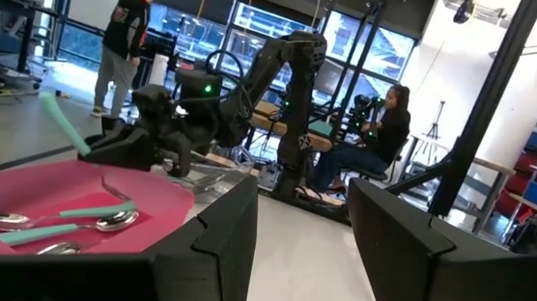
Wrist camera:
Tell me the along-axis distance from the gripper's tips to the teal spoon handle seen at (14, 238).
0.195 meters
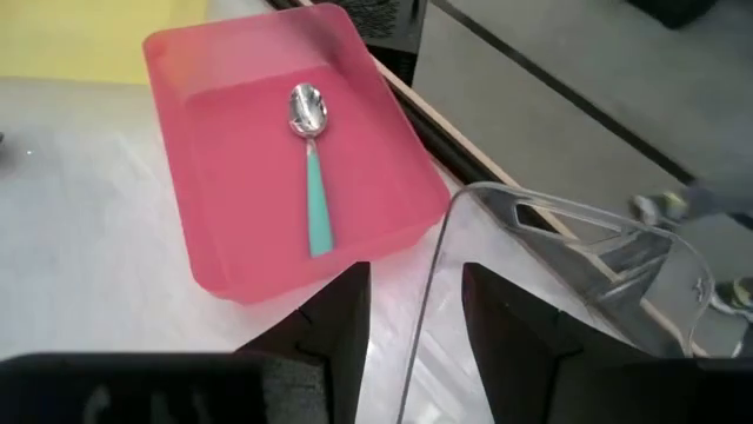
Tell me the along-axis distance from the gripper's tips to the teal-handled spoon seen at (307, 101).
0.310 meters
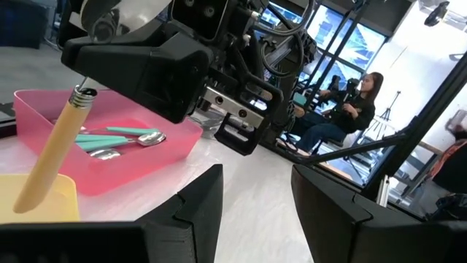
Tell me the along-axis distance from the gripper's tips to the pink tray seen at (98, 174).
0.167 meters
